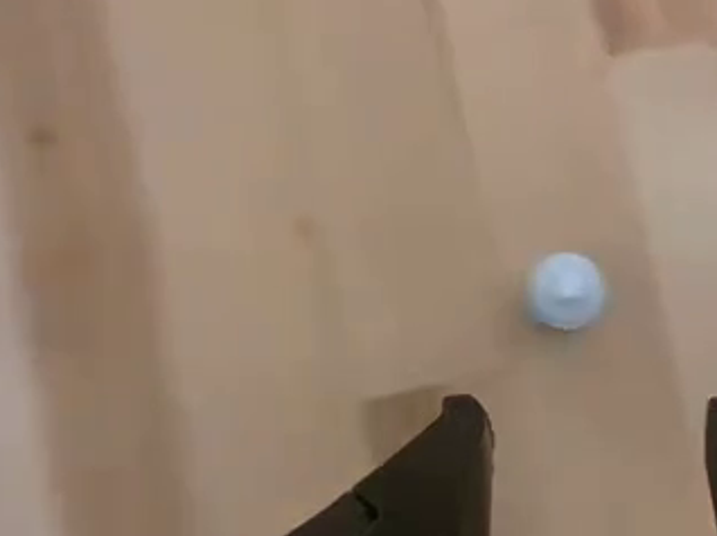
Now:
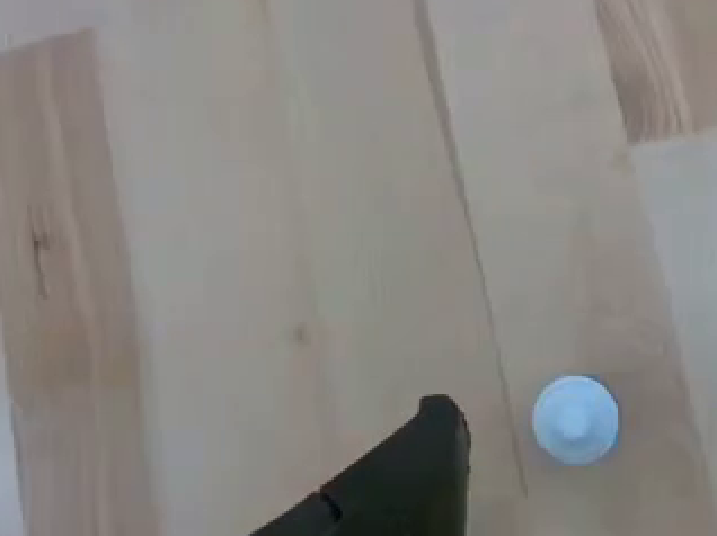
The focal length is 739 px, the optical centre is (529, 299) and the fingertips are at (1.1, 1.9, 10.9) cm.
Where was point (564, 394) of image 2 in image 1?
[560, 266]
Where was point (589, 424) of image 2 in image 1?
[583, 291]
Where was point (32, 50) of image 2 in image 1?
out of view
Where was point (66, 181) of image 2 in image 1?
[64, 79]
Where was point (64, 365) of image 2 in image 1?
[71, 258]
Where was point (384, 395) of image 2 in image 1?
[386, 283]
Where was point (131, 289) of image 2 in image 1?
[135, 185]
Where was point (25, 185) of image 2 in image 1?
[23, 83]
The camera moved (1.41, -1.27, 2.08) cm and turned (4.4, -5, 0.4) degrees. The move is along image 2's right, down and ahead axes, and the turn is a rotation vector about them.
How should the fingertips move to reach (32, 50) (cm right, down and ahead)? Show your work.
Same point in image 1: out of view, so can't triangulate
Depth by eye ≈ 21.0 cm
Right of the camera ≈ -14.3 cm
Down from the camera ≈ -7.2 cm
Offset = (right, down, depth) − fingertips = (-14.3, -7.2, 21.0) − (1.1, 1.9, 10.9) = (-15.4, -9.1, 10.1) cm
Would the fingertips close on that exact spot? no
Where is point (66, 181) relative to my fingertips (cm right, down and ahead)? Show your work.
Same point in image 1: (64, 79)
Lens distortion: small
Corrected for the turn = (64, 79) rotated by (-4.4, 5, -0.4) degrees = (156, 151)
Parallax in x = 156 − 66 = 90 px
Pixels from centre = 156 − 529 = -373 px
Depth = (focal length × move right − pixels from centre × move ahead) / parallax = (739 × 1.41 − (-373) × 2.08) / 90 = (1041.99 − (-775.84)) / 90 = 1817.83 / 90 = 20.2 cm
Right of the camera ≈ -12.8 cm
Down from the camera ≈ -3.3 cm
Offset = (right, down, depth) − fingertips = (-12.8, -3.3, 20.2) − (1.1, 1.9, 10.9) = (-13.9, -5.2, 9.3) cm
Would the fingertips close on that exact spot? no
